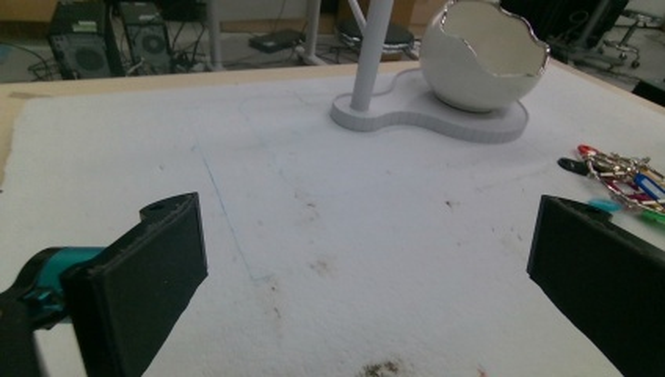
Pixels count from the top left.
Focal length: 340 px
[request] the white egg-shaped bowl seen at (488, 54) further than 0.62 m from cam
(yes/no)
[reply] no
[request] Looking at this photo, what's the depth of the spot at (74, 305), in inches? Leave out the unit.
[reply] 2.1
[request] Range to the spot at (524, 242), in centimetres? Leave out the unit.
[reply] 26.0
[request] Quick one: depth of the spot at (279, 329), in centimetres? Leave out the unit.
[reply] 18.2
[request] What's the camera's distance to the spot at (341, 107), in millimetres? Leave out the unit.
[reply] 352
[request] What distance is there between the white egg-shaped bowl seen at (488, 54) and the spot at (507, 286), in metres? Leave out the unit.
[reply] 0.314
